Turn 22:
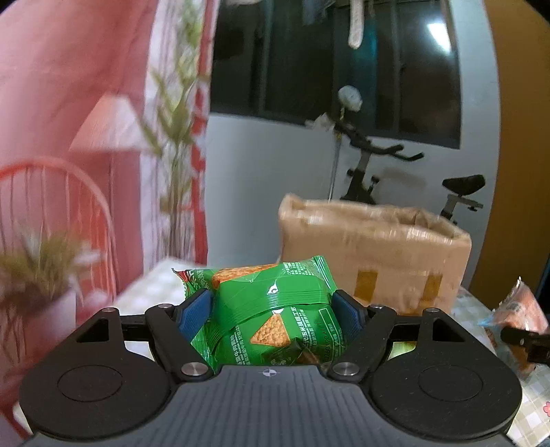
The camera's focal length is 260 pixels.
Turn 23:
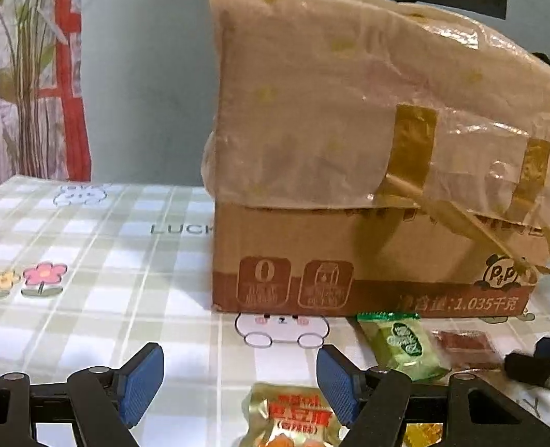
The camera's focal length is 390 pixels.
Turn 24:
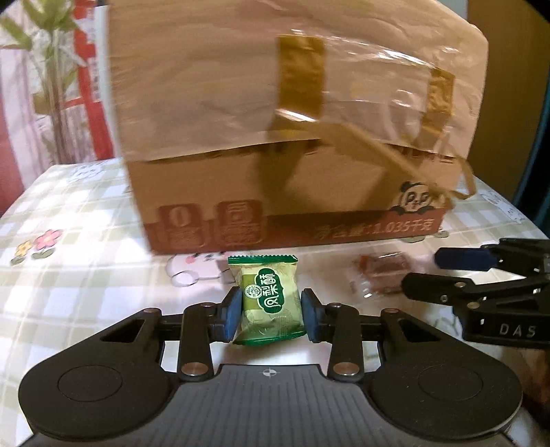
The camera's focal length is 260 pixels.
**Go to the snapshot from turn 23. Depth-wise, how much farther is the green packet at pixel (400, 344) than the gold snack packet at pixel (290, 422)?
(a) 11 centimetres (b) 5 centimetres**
b

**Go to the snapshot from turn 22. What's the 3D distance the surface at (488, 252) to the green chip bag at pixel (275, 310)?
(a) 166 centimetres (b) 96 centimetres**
b

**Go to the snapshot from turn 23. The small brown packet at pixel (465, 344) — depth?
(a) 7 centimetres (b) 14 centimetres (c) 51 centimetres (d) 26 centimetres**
d

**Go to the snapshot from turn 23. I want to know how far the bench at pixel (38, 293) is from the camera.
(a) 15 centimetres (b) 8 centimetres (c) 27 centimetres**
c

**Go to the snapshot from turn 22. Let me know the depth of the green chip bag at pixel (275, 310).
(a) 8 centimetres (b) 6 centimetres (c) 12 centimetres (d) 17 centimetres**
c

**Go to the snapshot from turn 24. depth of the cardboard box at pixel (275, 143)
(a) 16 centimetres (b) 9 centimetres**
a

